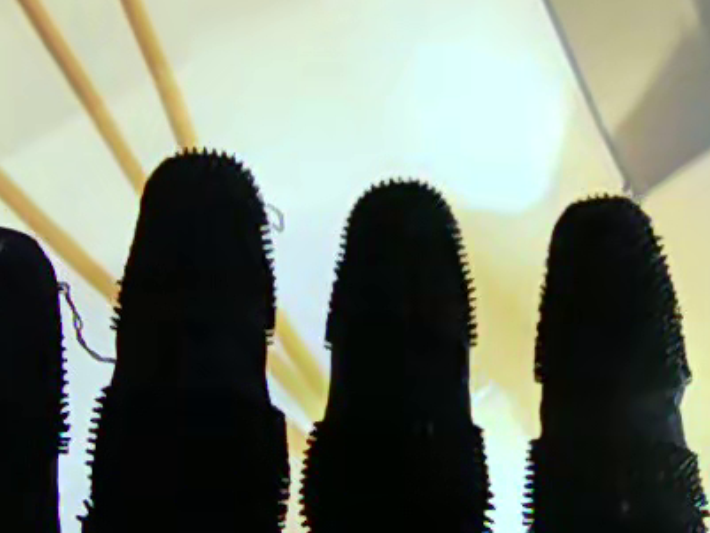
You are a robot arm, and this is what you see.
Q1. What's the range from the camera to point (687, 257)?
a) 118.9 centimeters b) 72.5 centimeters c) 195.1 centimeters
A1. b) 72.5 centimeters

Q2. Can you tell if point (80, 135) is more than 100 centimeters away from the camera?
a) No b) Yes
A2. a) No

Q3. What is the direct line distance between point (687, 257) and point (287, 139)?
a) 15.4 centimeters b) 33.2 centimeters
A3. b) 33.2 centimeters

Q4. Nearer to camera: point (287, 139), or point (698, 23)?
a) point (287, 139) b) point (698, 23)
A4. a) point (287, 139)

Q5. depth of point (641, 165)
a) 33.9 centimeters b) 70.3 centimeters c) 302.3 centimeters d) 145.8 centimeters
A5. b) 70.3 centimeters

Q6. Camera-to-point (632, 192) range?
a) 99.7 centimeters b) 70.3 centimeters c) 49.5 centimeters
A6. b) 70.3 centimeters

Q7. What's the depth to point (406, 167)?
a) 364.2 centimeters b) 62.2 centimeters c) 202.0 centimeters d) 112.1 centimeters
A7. b) 62.2 centimeters

